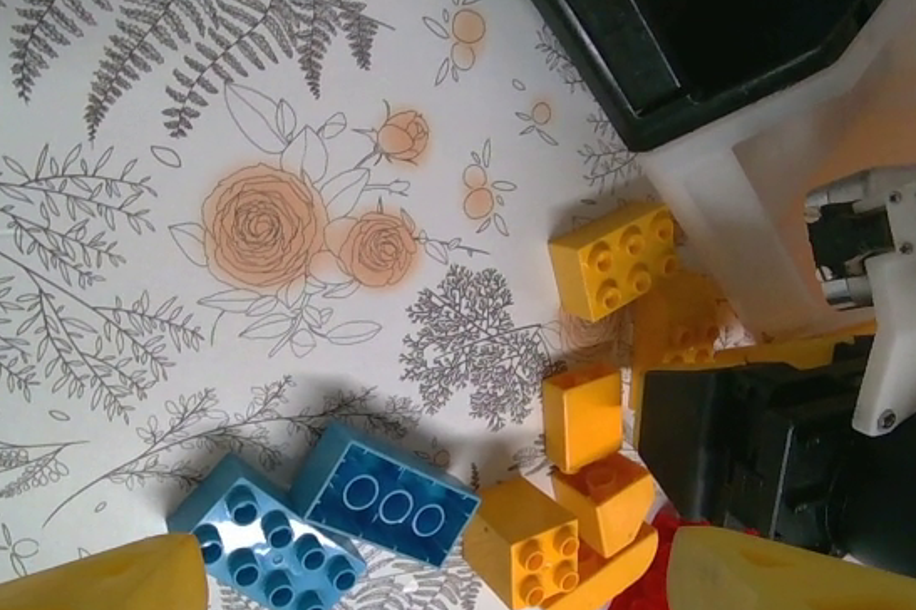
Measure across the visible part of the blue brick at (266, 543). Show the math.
Actual size ≈ 2.9 cm
Edges: (233, 587), (290, 513)
Apparent size = sqrt((290 - 233)^2 + (587 - 513)^2) = 93 px
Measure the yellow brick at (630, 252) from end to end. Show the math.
Actual size ≈ 5.2 cm
Edges: (558, 288), (674, 232)
Apparent size = sqrt((674 - 558)^2 + (288 - 232)^2) = 129 px
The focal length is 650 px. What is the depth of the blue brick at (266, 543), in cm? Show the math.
Depth = focal length * actual size / apparent size = 650 * 2.9 / 93 = 20.3 cm
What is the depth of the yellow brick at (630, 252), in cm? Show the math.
Depth = focal length * actual size / apparent size = 650 * 5.2 / 129 = 26.2 cm
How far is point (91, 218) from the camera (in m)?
0.188
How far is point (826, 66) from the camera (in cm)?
20.6
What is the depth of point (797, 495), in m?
0.194
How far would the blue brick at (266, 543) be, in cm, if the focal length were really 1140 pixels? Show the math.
Depth = focal length * actual size / apparent size = 1140 * 2.9 / 93 = 35.5 cm
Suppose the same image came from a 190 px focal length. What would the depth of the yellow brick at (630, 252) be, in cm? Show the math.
Depth = focal length * actual size / apparent size = 190 * 5.2 / 129 = 7.7 cm
